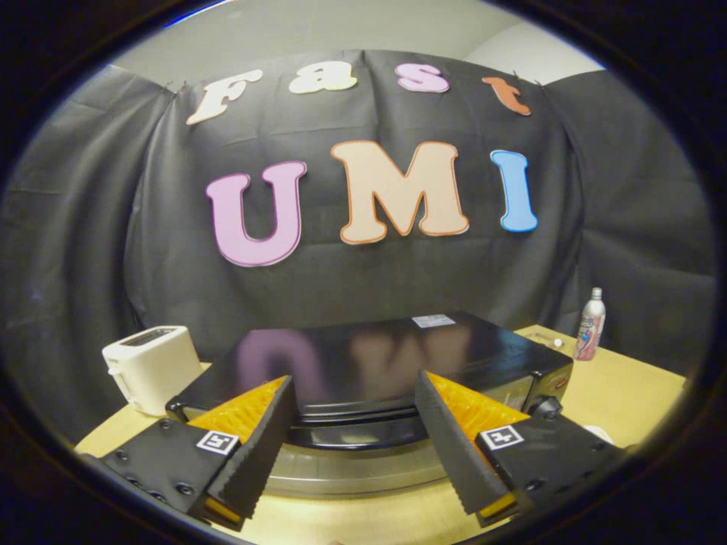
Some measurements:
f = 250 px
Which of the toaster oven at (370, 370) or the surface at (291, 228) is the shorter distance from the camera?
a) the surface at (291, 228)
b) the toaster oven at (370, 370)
b
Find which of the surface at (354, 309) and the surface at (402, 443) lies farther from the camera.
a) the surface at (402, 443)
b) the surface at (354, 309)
b
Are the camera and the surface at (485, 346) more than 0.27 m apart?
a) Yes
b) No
b
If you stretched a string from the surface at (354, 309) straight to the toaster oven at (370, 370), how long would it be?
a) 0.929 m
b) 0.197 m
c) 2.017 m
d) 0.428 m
d
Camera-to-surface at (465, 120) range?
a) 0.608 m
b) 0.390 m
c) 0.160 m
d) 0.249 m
a
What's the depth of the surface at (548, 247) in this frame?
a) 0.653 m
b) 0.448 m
a
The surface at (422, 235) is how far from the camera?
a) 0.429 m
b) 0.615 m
b
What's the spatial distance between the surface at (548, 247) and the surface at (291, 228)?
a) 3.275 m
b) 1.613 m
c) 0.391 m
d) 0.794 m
d
